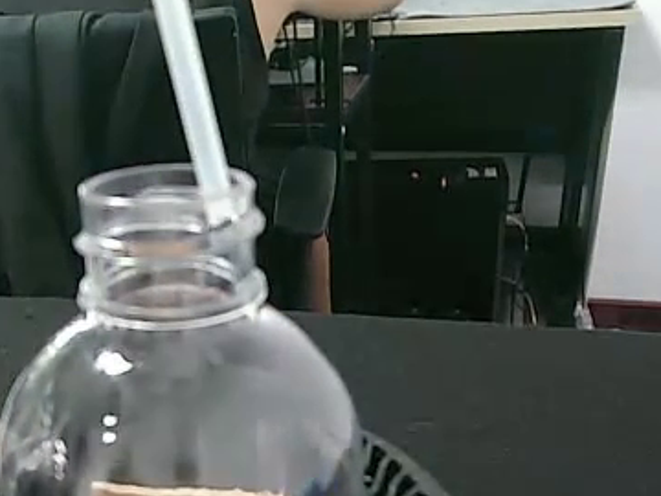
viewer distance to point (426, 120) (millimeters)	1774
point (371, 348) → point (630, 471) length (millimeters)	136
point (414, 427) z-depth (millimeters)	387
